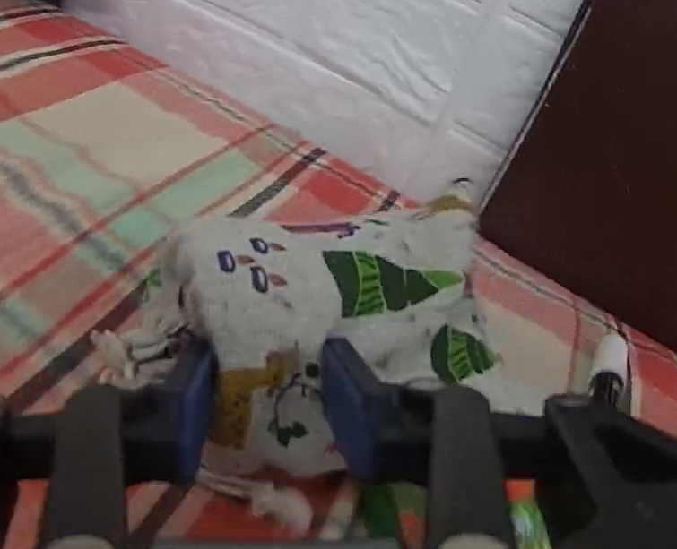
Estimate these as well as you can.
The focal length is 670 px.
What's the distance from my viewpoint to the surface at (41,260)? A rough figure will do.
21cm

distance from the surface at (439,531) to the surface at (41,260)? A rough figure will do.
19cm

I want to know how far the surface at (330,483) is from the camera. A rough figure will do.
19cm

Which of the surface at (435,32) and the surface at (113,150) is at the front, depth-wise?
The surface at (113,150)

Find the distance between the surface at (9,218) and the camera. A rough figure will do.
22cm

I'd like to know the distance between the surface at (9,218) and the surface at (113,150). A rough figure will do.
8cm

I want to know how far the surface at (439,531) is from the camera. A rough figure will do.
6cm

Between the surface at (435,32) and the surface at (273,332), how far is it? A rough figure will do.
28cm

